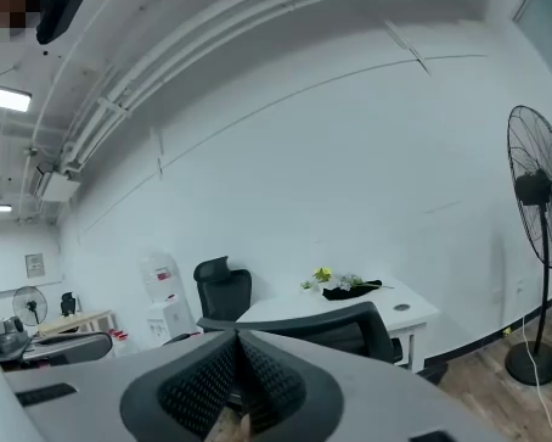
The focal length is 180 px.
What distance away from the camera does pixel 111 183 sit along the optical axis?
2166mm

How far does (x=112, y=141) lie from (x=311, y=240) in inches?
131.92

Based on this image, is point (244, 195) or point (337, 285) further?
point (244, 195)

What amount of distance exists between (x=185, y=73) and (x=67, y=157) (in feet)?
6.992

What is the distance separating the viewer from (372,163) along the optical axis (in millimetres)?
1320

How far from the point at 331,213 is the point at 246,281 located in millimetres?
782

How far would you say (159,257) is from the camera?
62.80 inches

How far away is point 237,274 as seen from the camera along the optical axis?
1366 mm

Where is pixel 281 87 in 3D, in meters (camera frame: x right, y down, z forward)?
(0.099, -1.207, 1.558)

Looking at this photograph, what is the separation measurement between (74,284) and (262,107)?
16.389 feet

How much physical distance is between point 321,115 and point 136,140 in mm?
2331

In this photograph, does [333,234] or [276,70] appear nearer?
[333,234]

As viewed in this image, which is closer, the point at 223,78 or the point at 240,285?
the point at 240,285

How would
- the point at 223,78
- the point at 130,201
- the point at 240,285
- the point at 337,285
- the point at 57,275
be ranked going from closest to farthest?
the point at 337,285 < the point at 240,285 < the point at 223,78 < the point at 130,201 < the point at 57,275

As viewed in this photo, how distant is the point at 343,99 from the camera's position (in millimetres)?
1409

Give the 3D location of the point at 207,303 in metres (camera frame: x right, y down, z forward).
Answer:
(-0.563, 0.706, 1.433)

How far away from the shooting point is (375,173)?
131.0 centimetres

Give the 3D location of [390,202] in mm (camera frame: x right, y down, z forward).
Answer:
(798, -133, 1268)

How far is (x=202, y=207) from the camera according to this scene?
164.7cm

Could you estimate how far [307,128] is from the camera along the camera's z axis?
4.783 ft

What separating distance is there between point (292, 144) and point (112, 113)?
205.0 centimetres

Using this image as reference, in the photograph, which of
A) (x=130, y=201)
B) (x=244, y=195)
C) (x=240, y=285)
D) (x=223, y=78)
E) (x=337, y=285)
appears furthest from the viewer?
(x=130, y=201)

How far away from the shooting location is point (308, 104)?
4.844 feet
